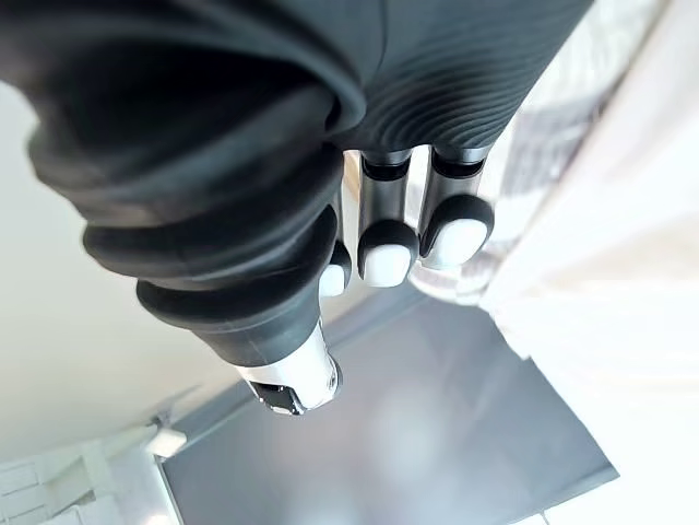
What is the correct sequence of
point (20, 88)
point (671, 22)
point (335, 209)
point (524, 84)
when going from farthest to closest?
1. point (671, 22)
2. point (335, 209)
3. point (524, 84)
4. point (20, 88)

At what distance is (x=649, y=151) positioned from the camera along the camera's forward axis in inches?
7.31

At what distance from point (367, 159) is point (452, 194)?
0.103ft

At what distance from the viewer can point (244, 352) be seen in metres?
0.11

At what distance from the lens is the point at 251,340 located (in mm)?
105

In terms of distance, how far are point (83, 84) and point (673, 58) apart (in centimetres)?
24.0

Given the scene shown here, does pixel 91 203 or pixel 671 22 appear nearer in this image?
pixel 91 203

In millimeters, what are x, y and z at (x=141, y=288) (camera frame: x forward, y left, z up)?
(72, 43, -3)

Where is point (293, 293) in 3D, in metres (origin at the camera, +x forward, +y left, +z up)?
(0.086, 0.012, -0.005)

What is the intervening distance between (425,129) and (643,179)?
0.20m

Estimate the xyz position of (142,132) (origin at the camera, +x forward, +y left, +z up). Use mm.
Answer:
(41, 24, 18)

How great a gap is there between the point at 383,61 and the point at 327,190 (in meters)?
0.02

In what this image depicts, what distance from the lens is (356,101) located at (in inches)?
2.38

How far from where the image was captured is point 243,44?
46 millimetres

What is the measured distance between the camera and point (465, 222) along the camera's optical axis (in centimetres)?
11.0

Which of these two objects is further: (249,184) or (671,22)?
(671,22)

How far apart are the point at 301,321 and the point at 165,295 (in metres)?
0.05

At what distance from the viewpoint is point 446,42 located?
0.190ft

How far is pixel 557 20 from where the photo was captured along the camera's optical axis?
6.2 centimetres

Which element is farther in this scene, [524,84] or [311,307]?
[311,307]

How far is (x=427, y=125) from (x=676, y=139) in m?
0.18

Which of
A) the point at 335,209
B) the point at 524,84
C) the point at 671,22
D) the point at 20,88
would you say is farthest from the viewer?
the point at 671,22

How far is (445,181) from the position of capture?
0.11 m
